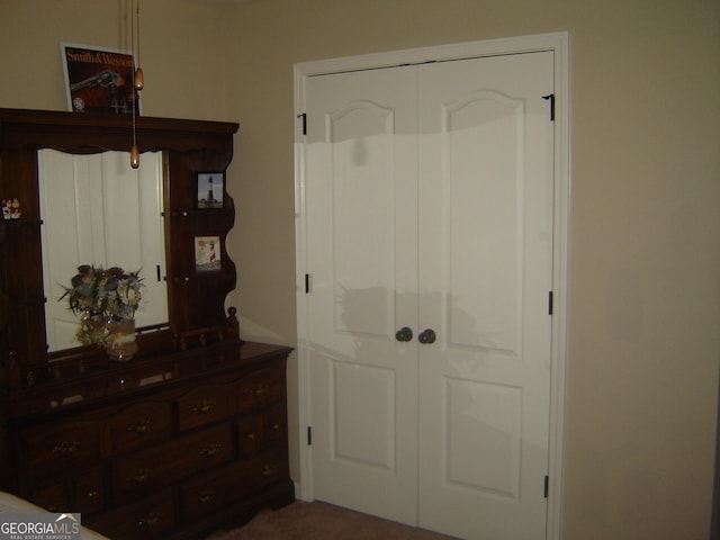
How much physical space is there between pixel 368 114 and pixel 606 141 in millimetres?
1054

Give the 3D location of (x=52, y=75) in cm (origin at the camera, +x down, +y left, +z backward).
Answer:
(-80, 126, -276)

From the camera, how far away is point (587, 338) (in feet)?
8.71

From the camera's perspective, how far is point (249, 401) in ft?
10.2

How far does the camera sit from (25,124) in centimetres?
257

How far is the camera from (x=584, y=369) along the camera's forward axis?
2.67 metres

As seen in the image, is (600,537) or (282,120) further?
(282,120)

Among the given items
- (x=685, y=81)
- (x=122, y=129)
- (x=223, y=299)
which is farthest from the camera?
(x=223, y=299)

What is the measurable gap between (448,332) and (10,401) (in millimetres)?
1746

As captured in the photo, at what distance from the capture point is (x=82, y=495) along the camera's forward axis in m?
2.48

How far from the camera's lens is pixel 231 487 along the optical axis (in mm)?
3043

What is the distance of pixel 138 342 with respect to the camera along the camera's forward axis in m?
3.01

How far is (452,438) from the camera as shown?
300 centimetres

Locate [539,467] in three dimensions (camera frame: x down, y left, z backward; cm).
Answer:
(82, -75, -280)

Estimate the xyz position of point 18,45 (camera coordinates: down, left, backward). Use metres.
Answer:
(-0.88, 1.34, -2.65)

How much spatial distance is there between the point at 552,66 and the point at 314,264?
1.40m

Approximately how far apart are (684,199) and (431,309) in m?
1.11

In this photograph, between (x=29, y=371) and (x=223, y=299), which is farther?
(x=223, y=299)

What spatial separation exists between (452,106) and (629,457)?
1587 mm

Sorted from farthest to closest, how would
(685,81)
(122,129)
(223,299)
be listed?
(223,299), (122,129), (685,81)

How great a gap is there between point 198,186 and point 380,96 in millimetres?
969

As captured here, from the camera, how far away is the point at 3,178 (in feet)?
8.32

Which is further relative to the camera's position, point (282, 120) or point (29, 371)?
point (282, 120)
